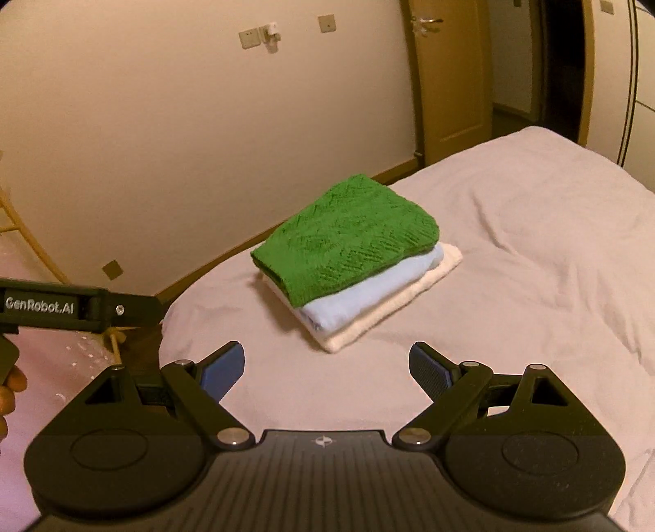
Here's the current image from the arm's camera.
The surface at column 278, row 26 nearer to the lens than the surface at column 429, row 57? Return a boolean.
true

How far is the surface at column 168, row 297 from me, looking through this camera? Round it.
roughly 146 centimeters

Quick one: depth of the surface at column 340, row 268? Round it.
roughly 45 centimeters

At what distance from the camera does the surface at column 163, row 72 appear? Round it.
roughly 90 centimeters

